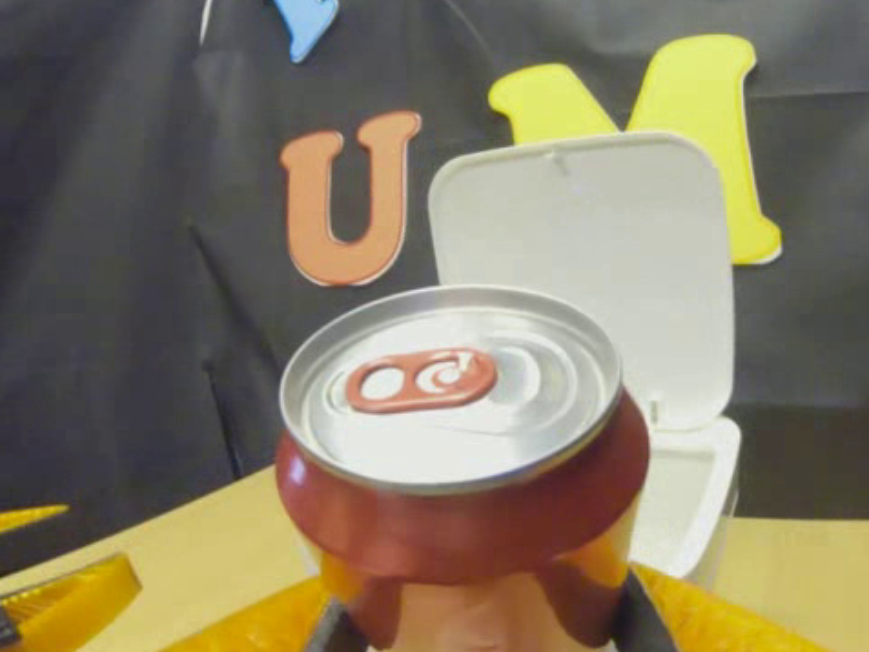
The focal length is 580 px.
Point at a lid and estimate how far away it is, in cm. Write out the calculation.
Pixel: (458, 377)
Edges: (284, 411), (618, 367)
Size in the image = √((618 - 284)² + (411 - 367)²) = 337 px
Real size ≈ 5.2 cm
Depth = focal length × real size / size in the image = 580 × 5.2 / 337 = 8.9 cm
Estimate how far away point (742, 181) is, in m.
0.568
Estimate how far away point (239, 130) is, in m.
0.971
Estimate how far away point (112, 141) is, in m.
0.891
